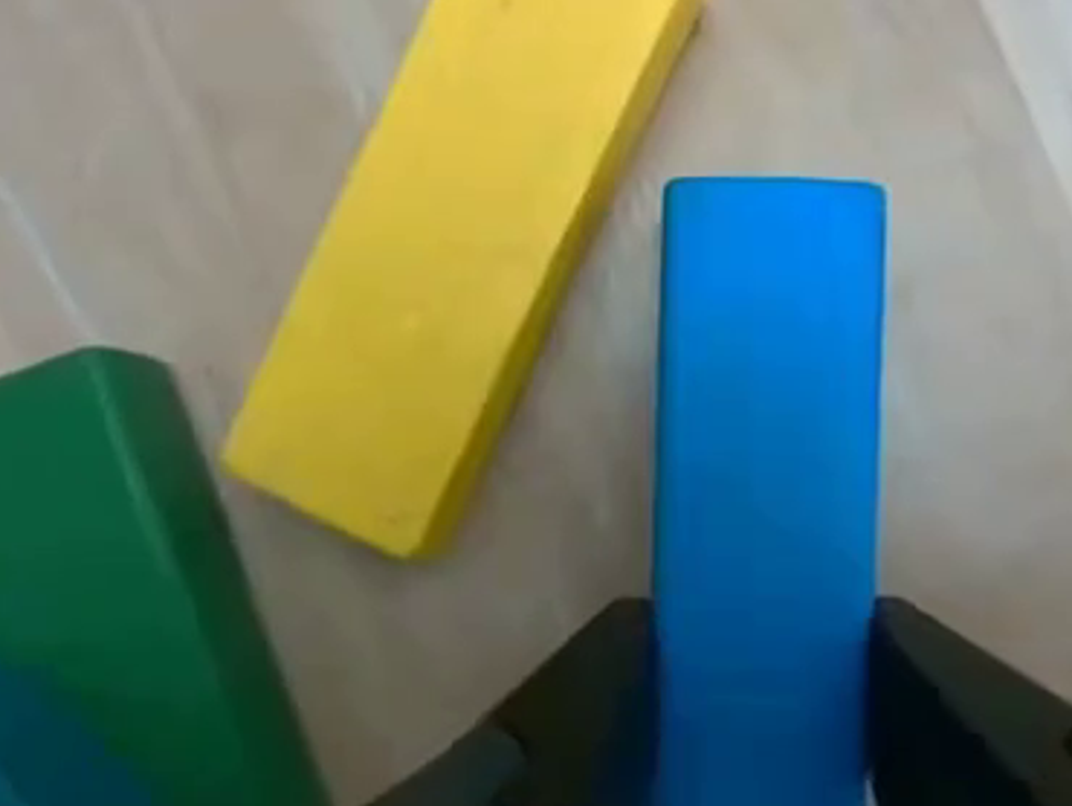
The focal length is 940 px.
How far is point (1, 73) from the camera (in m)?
0.116
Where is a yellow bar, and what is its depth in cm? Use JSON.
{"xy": [554, 30], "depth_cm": 9.9}
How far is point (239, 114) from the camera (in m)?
0.115
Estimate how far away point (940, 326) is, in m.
0.113
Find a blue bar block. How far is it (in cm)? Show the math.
Position in the image: (772, 253)
Edge pixels: (657, 524), (874, 531)
Span in the image = sqrt((874 - 657)**2 + (531 - 524)**2) = 217 px
Real span ~ 2.3 cm
Depth = focal length * real span / span in the image = 940 * 2.3 / 217 = 10.0 cm
